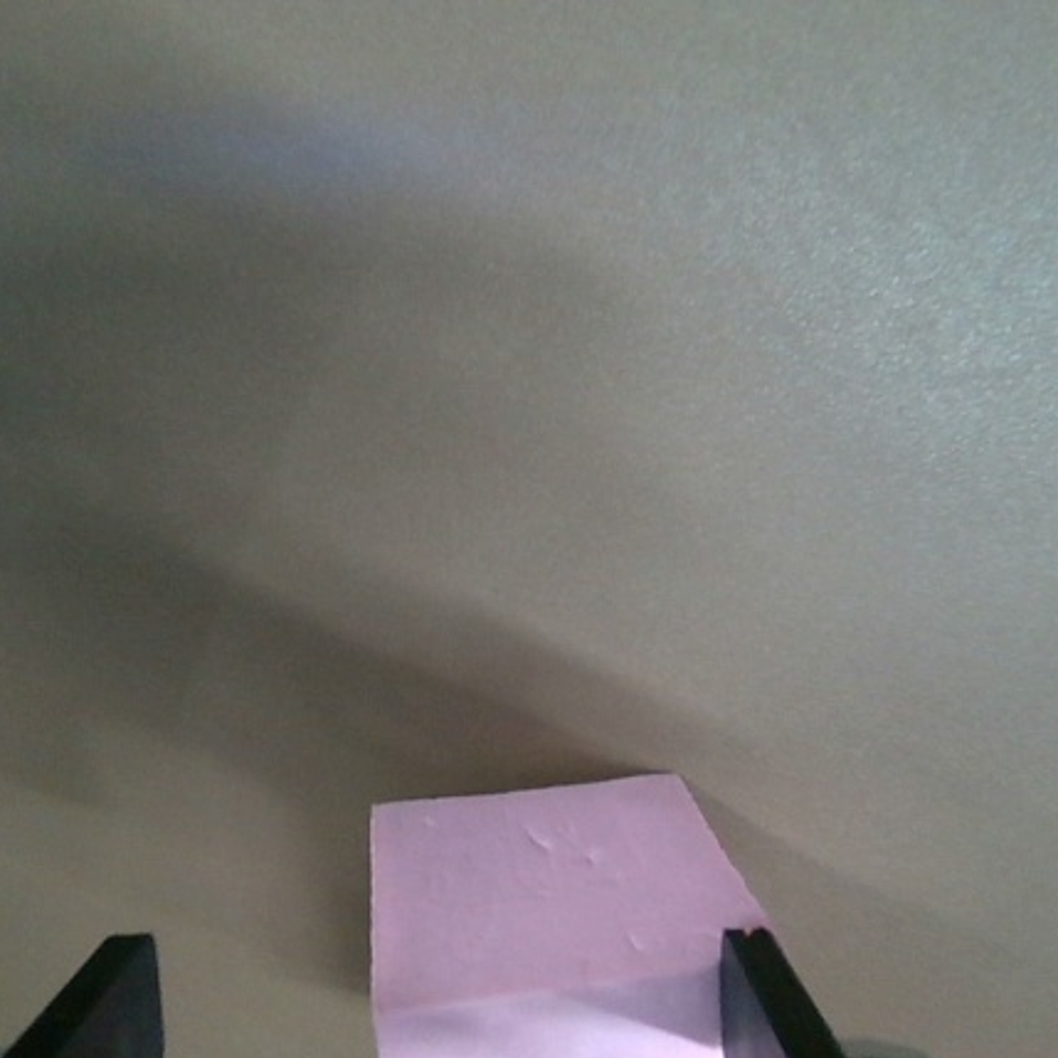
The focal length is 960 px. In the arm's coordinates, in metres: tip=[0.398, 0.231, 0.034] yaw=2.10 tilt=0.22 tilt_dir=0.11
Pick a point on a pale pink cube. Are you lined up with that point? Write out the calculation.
Pale pink cube: pixel (536, 977)
Spot straight below the gripper: (441, 943)
Offset right in the picture: about 0.017 m
Offset up in the picture: about 0.010 m (measured in the arm's xy plane; from this camera angle, the point appears below the landing spot)
Picture right, in the arm's axes = (cos(yaw), sin(yaw)) = (cos(2.10), sin(2.10)) = (-0.505, 0.863)
Picture up, in the arm's axes = (-sin(yaw), cos(yaw)) = (-0.863, -0.505)
Move = offset right * picture right + offset up * picture up = 0.017 * (-0.505, 0.863) + 0.010 * (-0.863, -0.505) = (-0.017, 0.010) m
Target = tip + move = (0.398, 0.231) + (-0.017, 0.010) = (0.381, 0.241) m
Length of the move = sqrt((-0.017)^2 + 0.010^2) = 0.01972 m
Lined up (within 0.02 m)? 0.01972 < 0.02, so yes
